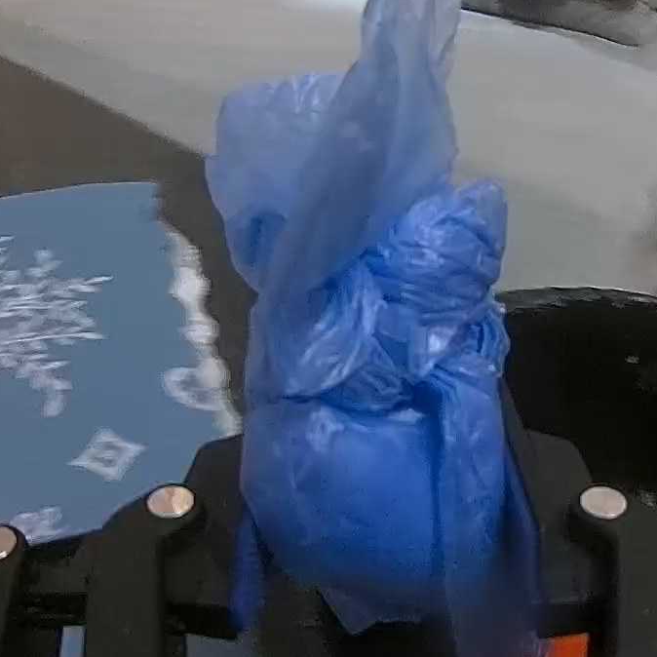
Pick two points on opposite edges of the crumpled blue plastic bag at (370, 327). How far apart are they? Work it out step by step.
Actual size ~ 4.2 cm
Edges: (248, 341), (501, 313)
Size in pixels = sqrt((501 - 248)**2 + (341 - 313)**2) = 255 px
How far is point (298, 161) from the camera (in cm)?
9.4
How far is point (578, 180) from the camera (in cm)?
60.9
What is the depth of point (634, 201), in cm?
60.9
